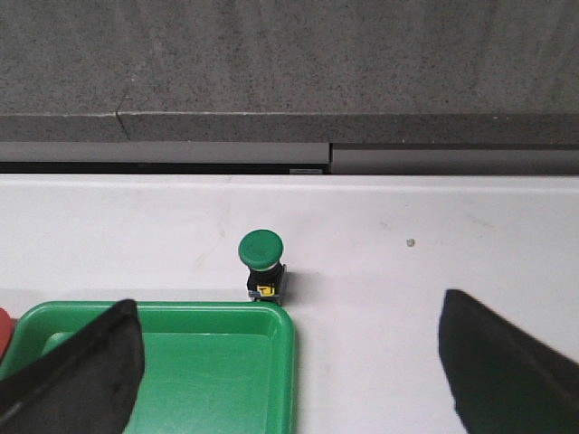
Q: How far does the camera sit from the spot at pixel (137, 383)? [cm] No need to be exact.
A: 11 centimeters.
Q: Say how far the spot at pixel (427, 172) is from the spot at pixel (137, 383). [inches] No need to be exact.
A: 18 inches.
